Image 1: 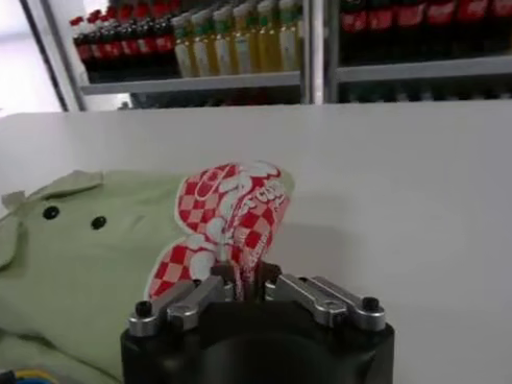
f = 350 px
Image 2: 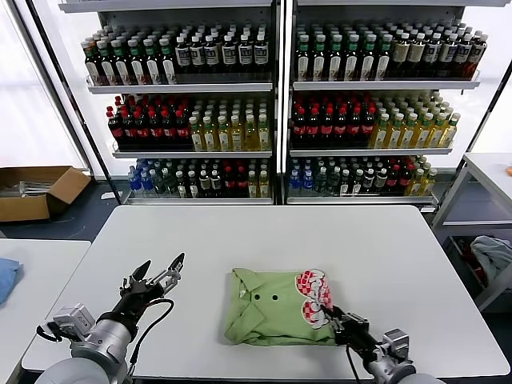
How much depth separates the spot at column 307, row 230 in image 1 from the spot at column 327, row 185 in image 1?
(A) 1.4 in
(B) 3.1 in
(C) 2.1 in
(C) 2.1 in
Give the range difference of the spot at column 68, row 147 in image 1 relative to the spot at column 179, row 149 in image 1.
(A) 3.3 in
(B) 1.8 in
(A) 3.3 in
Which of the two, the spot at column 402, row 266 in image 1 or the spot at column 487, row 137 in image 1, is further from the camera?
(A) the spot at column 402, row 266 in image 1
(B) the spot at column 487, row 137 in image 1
(B) the spot at column 487, row 137 in image 1
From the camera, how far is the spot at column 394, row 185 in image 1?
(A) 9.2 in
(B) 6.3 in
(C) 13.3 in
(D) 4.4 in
(C) 13.3 in
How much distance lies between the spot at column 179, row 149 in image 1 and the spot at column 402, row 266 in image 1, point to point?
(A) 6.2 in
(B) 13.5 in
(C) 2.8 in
(B) 13.5 in
